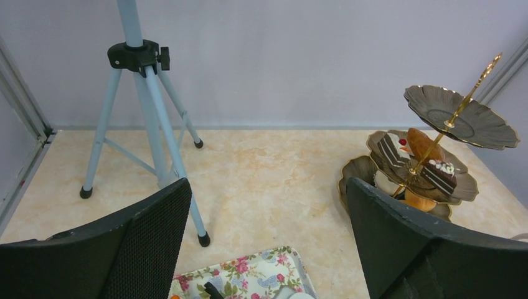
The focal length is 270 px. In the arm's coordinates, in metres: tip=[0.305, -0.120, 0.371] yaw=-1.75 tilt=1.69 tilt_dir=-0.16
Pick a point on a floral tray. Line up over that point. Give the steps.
Floral tray: at (249, 277)
Where the gripper would land: below the image
Offset right in the image ≈ 0.023 m
Offset up in the image ≈ 0.088 m
Image right, in the arm's axes = (cos(yaw), sin(yaw)) = (cos(-1.75), sin(-1.75)) = (-0.178, -0.984)
Image up, in the arm's axes = (-sin(yaw), cos(yaw)) = (0.984, -0.178)
Move = offset right × image right + offset up × image up = 0.023 × (-0.178, -0.984) + 0.088 × (0.984, -0.178) = (0.082, -0.038) m
Target = tip + move = (0.305, -0.120) + (0.082, -0.038) = (0.387, -0.158) m
Distance to move = √(0.082² + (-0.038)²) = 0.090 m
Lined up before moving (within 0.02 m)? 0.090 ≥ 0.02, so no
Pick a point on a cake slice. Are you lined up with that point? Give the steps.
Cake slice: at (437, 172)
Where the gripper would land: below the image
Offset right in the image ≈ 0.326 m
Offset up in the image ≈ 0.218 m
Image right, in the arm's axes = (cos(yaw), sin(yaw)) = (cos(-1.75), sin(-1.75)) = (-0.178, -0.984)
Image up, in the arm's axes = (-sin(yaw), cos(yaw)) = (0.984, -0.178)
Move = offset right × image right + offset up × image up = 0.326 × (-0.178, -0.984) + 0.218 × (0.984, -0.178) = (0.156, -0.360) m
Target = tip + move = (0.305, -0.120) + (0.156, -0.360) = (0.461, -0.480) m
Distance to move = √(0.156² + (-0.360)²) = 0.392 m
Lined up (within 0.02 m)? 0.392 ≥ 0.02, so no
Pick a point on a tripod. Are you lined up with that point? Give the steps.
Tripod: at (136, 55)
Where the gripper would land: below the image
Offset right in the image ≈ -0.151 m
Offset up in the image ≈ 0.213 m
Image right, in the arm's axes = (cos(yaw), sin(yaw)) = (cos(-1.75), sin(-1.75)) = (-0.178, -0.984)
Image up, in the arm's axes = (-sin(yaw), cos(yaw)) = (0.984, -0.178)
Move = offset right × image right + offset up × image up = -0.151 × (-0.178, -0.984) + 0.213 × (0.984, -0.178) = (0.236, 0.111) m
Target = tip + move = (0.305, -0.120) + (0.236, 0.111) = (0.541, -0.009) m
Distance to move = √(0.236² + 0.111²) = 0.261 m
Lined up (within 0.02 m)? 0.261 ≥ 0.02, so no
